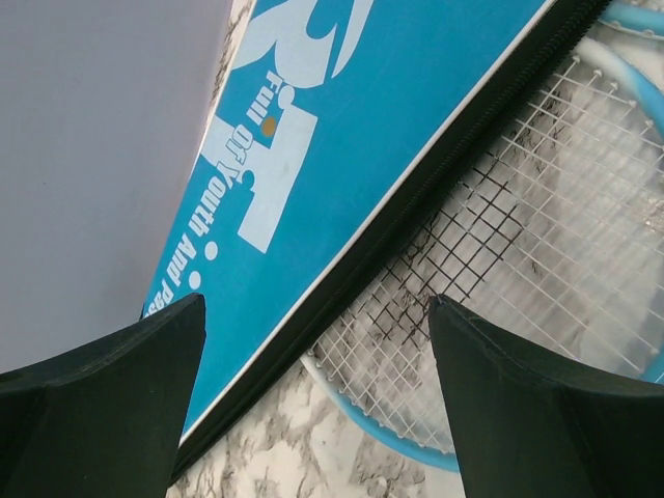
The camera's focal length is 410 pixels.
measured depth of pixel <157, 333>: 0.108 metres.
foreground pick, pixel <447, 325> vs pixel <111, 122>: Pixel <447, 325>.
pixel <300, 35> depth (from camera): 0.225 metres.
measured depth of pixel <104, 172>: 0.286 metres.
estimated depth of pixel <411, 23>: 0.182 metres.
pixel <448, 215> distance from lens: 0.189 metres.
